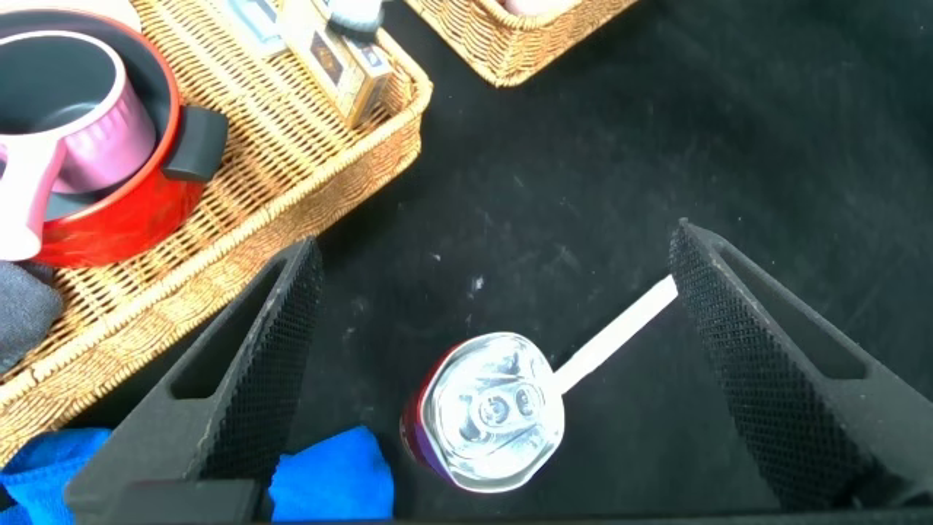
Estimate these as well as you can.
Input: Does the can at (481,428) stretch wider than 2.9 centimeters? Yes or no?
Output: Yes.
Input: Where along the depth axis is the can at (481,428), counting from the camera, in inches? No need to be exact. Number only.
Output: 6
